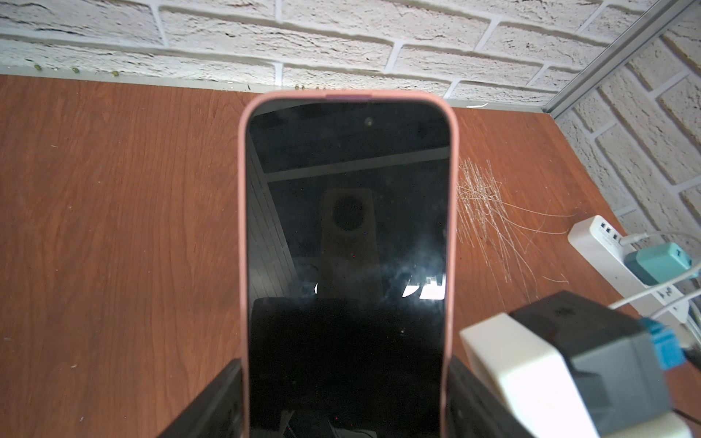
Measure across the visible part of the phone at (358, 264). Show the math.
True span ≈ 7.7 cm
Edges: (239, 264), (453, 264)
Span in the image = 453 - 239 = 214 px
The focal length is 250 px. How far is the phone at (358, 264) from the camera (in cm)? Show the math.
Depth = focal length × true span / span in the image = 250 × 7.7 / 214 = 9.0 cm
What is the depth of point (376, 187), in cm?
8.6
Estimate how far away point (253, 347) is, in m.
0.091
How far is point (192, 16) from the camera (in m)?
0.282
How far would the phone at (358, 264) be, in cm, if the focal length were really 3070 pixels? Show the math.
Depth = focal length × true span / span in the image = 3070 × 7.7 / 214 = 110.5 cm
